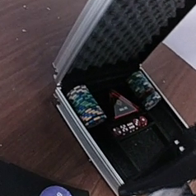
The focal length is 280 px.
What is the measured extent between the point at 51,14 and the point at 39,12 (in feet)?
0.097

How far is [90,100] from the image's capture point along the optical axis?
0.435 m

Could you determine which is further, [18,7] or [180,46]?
[180,46]

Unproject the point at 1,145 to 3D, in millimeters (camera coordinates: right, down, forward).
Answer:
(-137, 65, 371)

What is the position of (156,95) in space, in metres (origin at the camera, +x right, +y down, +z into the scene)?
(0.110, -0.004, 0.510)

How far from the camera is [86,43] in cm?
40.5

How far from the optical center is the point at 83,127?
41.0 centimetres

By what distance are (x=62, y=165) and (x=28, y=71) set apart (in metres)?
0.180

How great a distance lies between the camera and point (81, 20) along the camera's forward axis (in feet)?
1.168

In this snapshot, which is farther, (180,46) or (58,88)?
(180,46)

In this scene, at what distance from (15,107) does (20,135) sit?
0.050 meters

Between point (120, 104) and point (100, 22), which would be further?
point (120, 104)

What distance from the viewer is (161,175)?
7.75 inches

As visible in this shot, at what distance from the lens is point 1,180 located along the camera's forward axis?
0.332m

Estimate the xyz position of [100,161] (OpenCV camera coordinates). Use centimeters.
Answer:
(0.2, 9.2, 39.6)

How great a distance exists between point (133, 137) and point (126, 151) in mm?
35

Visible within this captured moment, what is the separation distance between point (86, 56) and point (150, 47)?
0.158 m

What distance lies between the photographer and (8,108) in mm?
414

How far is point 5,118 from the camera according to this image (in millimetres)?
401

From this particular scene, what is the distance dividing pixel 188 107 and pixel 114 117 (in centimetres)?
21.9

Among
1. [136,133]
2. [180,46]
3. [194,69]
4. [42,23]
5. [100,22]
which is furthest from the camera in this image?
[180,46]

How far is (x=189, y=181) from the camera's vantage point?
0.187 metres

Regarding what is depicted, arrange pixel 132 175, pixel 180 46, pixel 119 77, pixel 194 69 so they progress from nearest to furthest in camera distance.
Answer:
1. pixel 132 175
2. pixel 119 77
3. pixel 194 69
4. pixel 180 46
